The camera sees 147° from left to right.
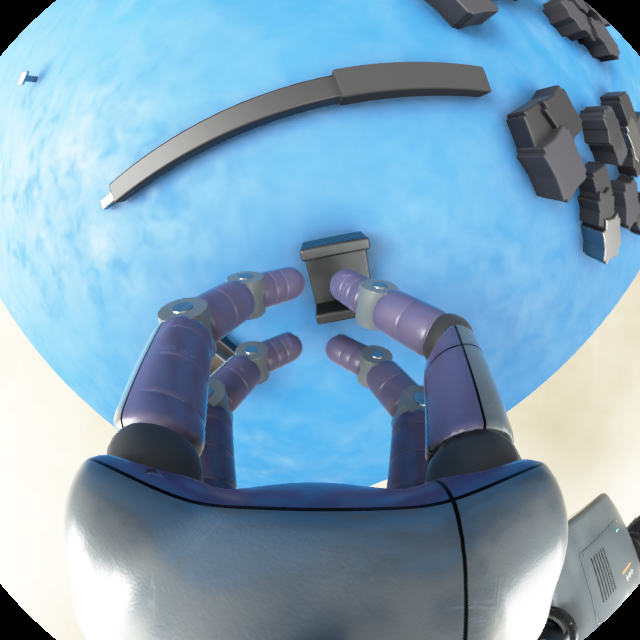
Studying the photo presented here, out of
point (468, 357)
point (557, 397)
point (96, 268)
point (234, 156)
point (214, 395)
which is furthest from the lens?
point (557, 397)

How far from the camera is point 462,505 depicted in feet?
0.084

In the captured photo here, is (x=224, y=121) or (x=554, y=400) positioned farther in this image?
(x=554, y=400)

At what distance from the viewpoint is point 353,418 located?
0.827ft

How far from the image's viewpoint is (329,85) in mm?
102

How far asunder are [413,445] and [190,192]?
0.650 feet

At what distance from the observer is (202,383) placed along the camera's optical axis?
0.205ft

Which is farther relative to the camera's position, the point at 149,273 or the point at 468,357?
the point at 149,273

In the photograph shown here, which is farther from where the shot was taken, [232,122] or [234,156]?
[234,156]

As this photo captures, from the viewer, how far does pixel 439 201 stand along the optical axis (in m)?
0.149

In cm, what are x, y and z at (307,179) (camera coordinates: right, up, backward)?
(-0.8, 9.1, -14.4)

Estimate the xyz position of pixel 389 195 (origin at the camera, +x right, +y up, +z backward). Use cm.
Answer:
(4.6, 8.3, -14.8)

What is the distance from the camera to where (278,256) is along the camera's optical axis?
169 mm

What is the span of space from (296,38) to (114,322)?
29.1cm

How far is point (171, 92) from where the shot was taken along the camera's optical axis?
4.05 inches

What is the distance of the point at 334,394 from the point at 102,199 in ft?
0.895

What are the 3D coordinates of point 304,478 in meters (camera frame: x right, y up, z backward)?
(-0.023, -0.239, -0.325)

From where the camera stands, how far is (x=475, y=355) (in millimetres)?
65

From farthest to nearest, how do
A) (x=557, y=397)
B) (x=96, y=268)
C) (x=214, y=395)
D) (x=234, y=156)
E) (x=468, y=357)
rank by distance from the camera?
(x=557, y=397) > (x=96, y=268) > (x=234, y=156) > (x=214, y=395) > (x=468, y=357)

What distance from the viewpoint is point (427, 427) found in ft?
0.186

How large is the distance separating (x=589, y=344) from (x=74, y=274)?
2.026m

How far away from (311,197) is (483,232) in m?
0.133

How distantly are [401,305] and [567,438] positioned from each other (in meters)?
1.516
